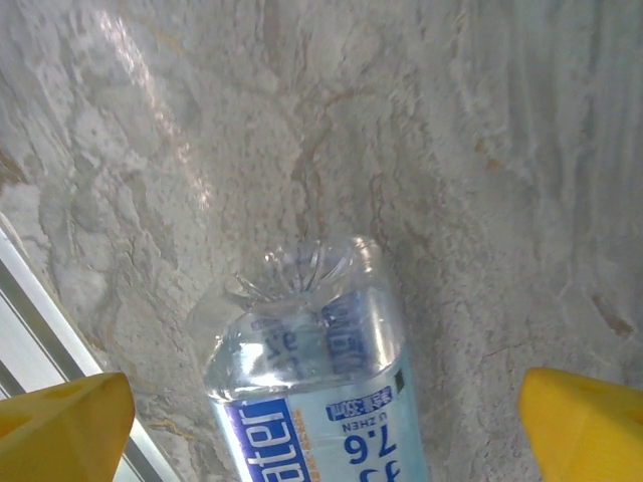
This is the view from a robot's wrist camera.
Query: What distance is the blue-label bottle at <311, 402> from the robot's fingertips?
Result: 5 mm
